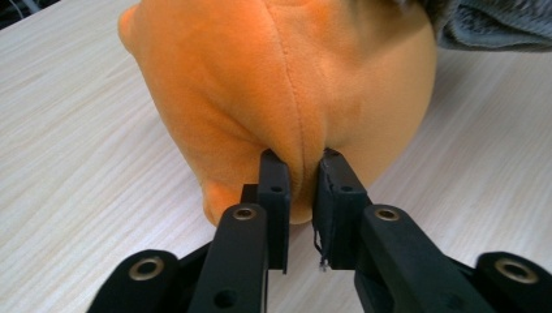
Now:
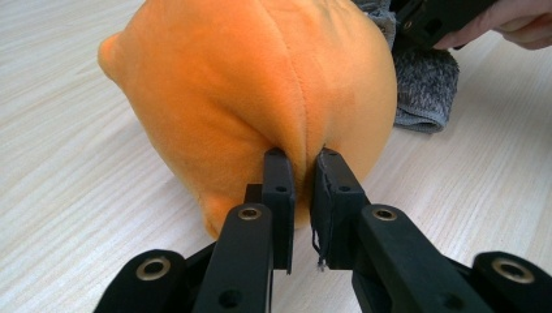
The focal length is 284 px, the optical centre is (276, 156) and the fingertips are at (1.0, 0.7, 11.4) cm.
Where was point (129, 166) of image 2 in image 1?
[159, 164]
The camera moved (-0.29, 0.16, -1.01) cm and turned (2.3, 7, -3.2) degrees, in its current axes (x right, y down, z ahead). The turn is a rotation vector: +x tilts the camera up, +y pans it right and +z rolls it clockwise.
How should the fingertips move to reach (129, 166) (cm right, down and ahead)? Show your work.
Same point in image 1: (159, 164)
Lens distortion: small
Corrected for the turn = (159, 164) rotated by (-2.3, -7, 3.2) degrees = (115, 168)
Disparity in x = 115 - 129 = -14 px
Pixels from centre = 115 - 276 = -161 px
Depth = (focal length * move right - pixels from centre * move ahead) / disparity = (284 * (-0.29) - (-161) * (-1.01)) / (-14) = (-82.36 - 162.61) / (-14) = -244.97 / (-14) = 17.5 cm
Right of the camera = (x - centre x) * depth / focal length = (129 - 276) * 17.5 / 284 = -9.1 cm
Down from the camera = (y - centre y) * depth / focal length = (166 - 156) * 17.5 / 284 = 0.6 cm
From the fingertips = (right, down, depth) - fingertips = (-9.1, 0.6, 17.5) - (1.0, 0.7, 11.4) = (-10.1, -0.1, 6.1) cm
Between the fingers? no
